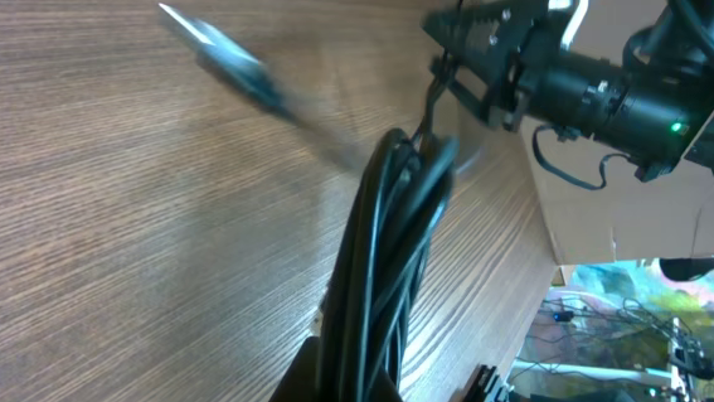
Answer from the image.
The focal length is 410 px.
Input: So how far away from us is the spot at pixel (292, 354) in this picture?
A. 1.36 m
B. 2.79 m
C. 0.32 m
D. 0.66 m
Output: C
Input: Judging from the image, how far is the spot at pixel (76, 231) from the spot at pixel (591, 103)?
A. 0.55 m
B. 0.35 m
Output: B
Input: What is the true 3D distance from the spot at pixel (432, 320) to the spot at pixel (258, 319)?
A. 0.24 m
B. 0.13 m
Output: A
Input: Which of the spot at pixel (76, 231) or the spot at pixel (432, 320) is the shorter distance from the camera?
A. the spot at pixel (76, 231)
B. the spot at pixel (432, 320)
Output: A
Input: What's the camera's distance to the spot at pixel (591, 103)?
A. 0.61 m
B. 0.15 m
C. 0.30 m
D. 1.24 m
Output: C
